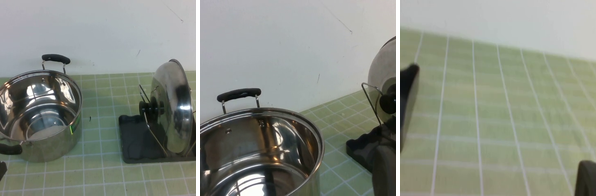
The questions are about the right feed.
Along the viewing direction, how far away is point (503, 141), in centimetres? approx. 38.1 cm
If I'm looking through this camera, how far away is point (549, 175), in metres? approx. 0.353 m
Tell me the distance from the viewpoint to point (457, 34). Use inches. approx. 23.7 in
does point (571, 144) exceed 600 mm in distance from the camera no
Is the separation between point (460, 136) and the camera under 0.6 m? yes
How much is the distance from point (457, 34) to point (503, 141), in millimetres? approx. 306 mm
